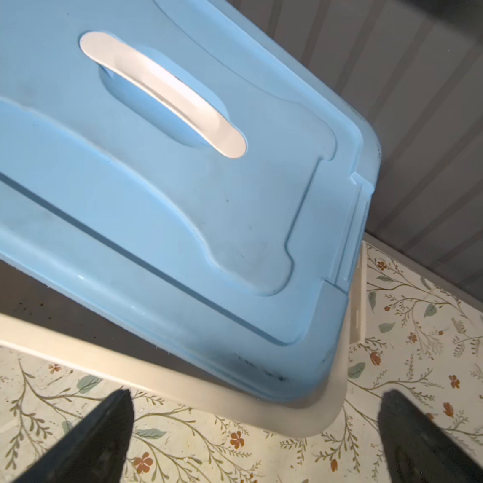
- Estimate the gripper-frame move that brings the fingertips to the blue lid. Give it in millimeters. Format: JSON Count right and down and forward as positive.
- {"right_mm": -27, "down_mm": -22, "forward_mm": 70}
